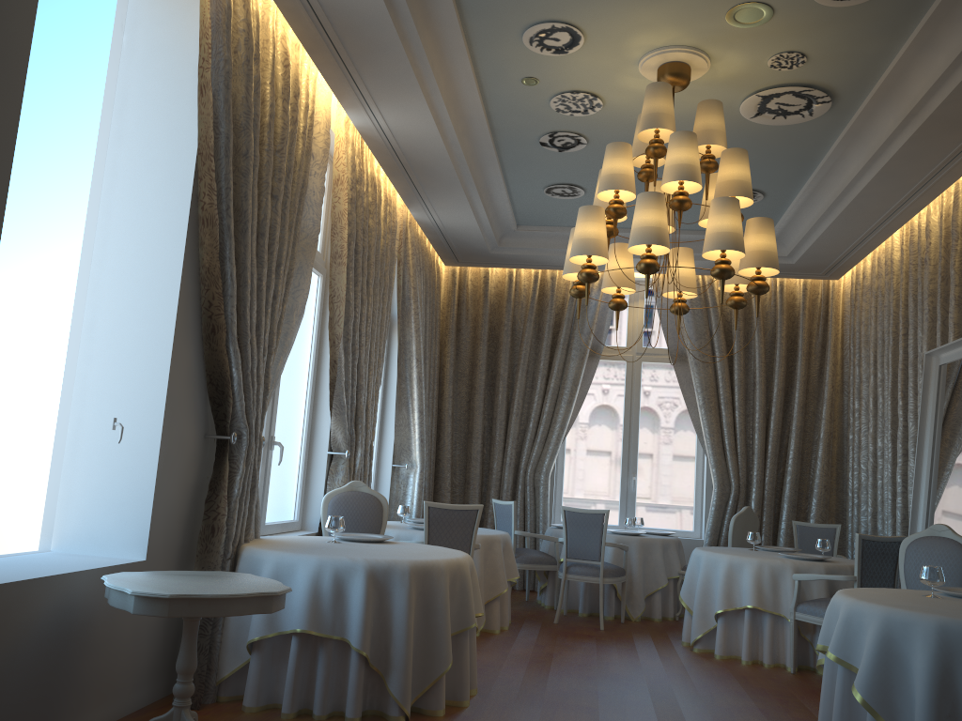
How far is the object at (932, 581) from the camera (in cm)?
458.5
